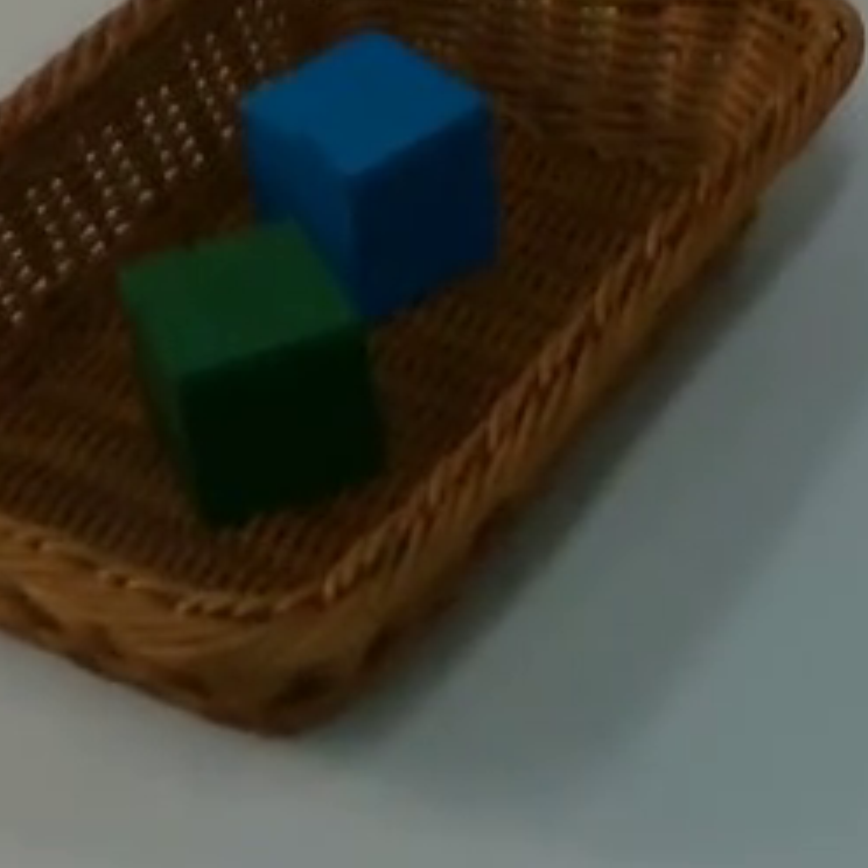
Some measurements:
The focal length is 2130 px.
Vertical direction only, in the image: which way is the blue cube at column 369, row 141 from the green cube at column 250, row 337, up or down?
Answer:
up
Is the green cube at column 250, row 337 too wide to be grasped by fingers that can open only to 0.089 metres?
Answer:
no
